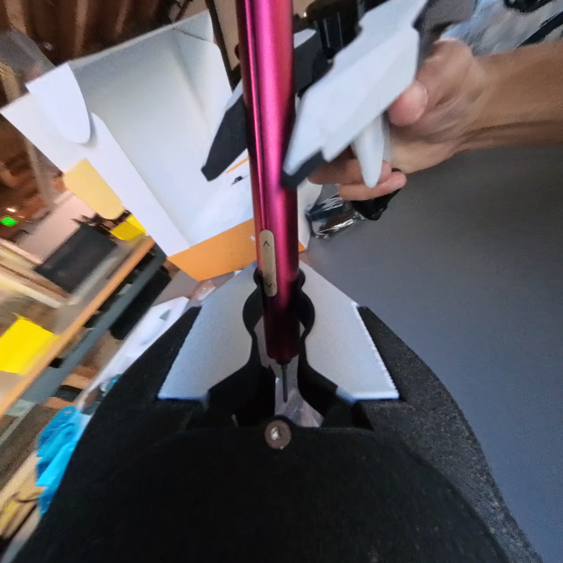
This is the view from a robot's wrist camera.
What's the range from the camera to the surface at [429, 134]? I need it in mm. Its depth is about 167 millimetres.
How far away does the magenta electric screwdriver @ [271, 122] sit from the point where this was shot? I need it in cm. Depth: 8.5 centimetres.
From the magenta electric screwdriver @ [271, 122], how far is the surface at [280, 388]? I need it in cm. Looks like 24.0 centimetres.
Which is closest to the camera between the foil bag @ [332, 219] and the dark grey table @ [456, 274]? The nearer one is the dark grey table.
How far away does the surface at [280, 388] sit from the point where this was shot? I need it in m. Looks like 0.253 metres.
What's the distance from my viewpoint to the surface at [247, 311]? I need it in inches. The camera is 3.7 inches from the surface at [247, 311].
